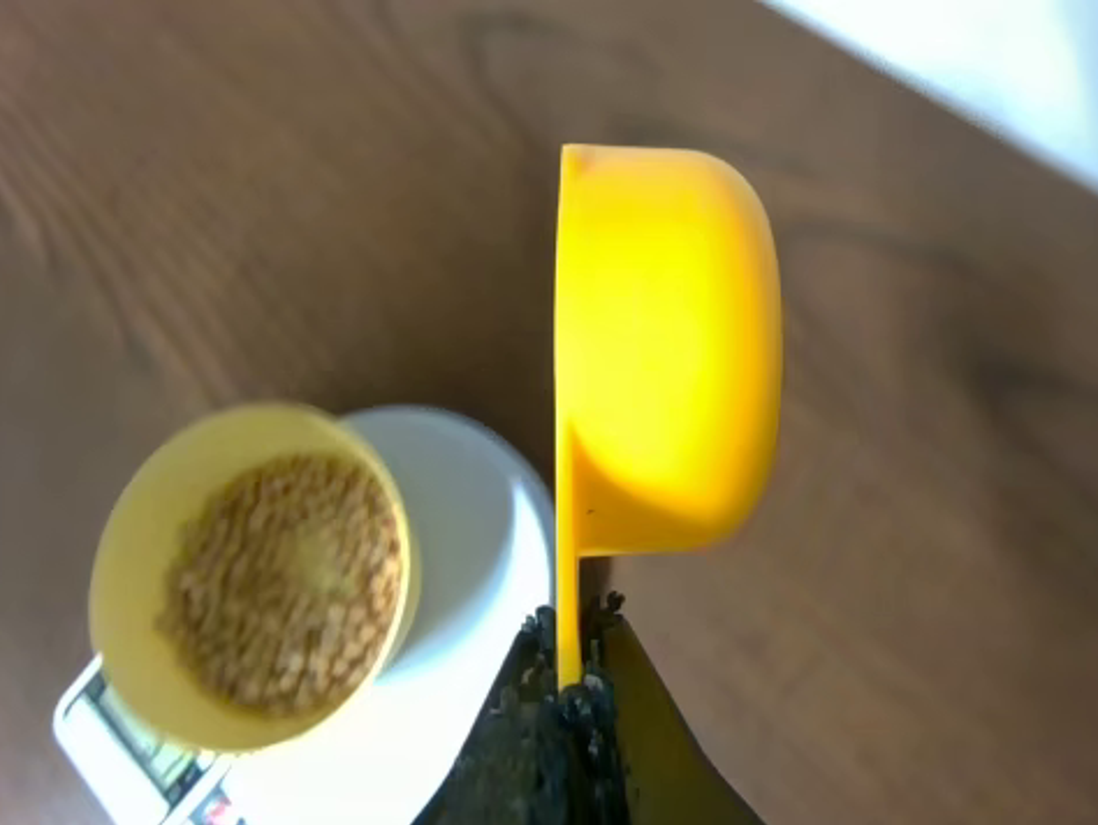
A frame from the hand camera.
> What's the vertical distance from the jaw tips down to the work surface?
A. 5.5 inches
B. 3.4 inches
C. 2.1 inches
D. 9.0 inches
D. 9.0 inches
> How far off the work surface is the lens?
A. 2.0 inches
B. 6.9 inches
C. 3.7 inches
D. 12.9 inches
D. 12.9 inches
